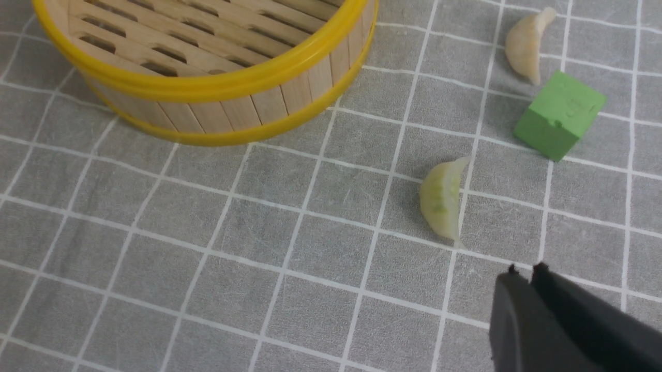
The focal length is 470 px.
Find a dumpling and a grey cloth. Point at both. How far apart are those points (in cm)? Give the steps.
Dumpling: at (440, 187), depth ≈ 28.1 cm
Grey cloth: at (249, 257), depth ≈ 29.1 cm
Offset in the image plane ≈ 12.4 cm
Depth offset = 29.1 - 28.1 = 1.0 cm
Total distance = √(offset in the image plane² + depth offset²) = √(12.4² + 1.0²) = 12.4 cm
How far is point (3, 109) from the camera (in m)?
0.343
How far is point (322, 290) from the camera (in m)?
0.281
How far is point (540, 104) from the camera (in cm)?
28.3
